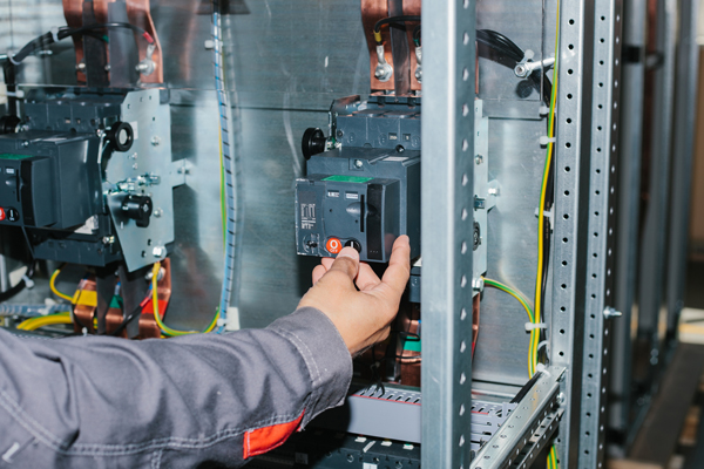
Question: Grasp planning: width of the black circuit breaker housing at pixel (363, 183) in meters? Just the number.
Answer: 0.15

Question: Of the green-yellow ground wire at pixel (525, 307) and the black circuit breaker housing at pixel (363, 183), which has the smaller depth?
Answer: black circuit breaker housing

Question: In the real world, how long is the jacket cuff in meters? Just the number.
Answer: 0.11

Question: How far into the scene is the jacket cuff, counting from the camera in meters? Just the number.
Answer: 1.18

